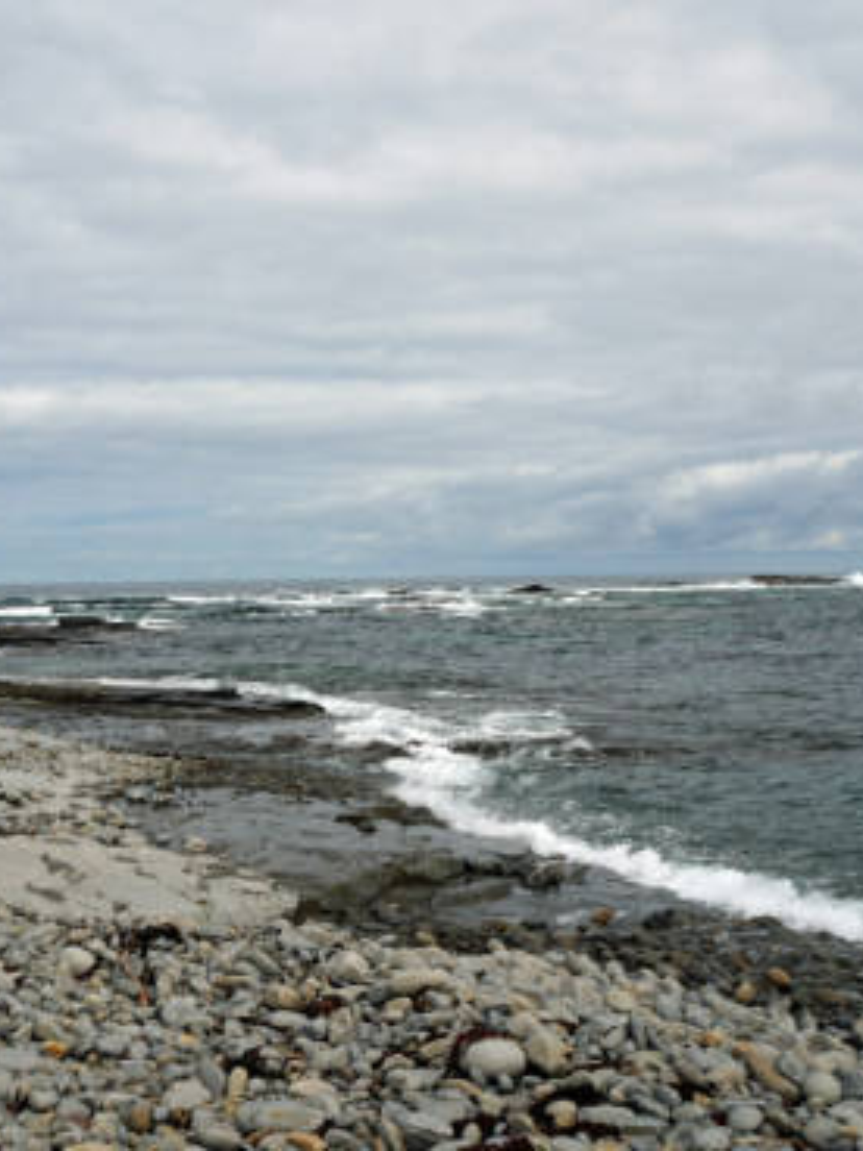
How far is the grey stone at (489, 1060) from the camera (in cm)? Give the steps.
Edge pixels: (460, 1058), (527, 1058)
Real size ≈ 35.1 cm
Size in the image = 527 - 460 = 67 px
Focal length ≈ 1040 px
Depth = focal length * real size / size in the image = 1040 * 35.1 / 67 = 544.8 cm
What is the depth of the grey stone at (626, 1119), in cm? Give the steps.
Edge pixels: (579, 1114), (664, 1125)
Real size ≈ 41.3 cm
Size in the image = sqrt((664 - 579)^2 + (1125 - 1114)^2) = 86 px
Depth = focal length * real size / size in the image = 1040 * 41.3 / 86 = 499.4 cm
